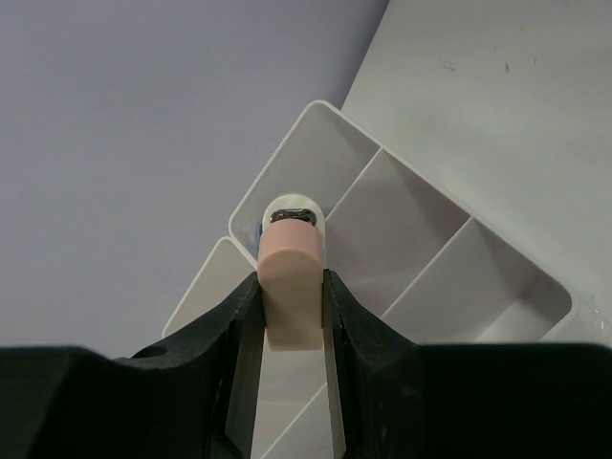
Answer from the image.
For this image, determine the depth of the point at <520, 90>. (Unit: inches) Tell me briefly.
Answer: Seen from the camera, the point at <520, 90> lies at a depth of 10.4 inches.
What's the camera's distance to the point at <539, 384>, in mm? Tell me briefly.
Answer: In camera coordinates, the point at <539, 384> has a depth of 32 millimetres.
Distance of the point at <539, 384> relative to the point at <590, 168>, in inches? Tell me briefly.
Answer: The point at <590, 168> and the point at <539, 384> are 9.3 inches apart.
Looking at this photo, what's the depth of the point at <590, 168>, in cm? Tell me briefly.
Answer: From the lens, the point at <590, 168> is about 21.3 centimetres away.
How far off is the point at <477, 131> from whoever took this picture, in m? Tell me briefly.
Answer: The point at <477, 131> lies at roughly 0.279 metres from the camera.
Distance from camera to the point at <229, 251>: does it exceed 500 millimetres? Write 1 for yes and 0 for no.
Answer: 0
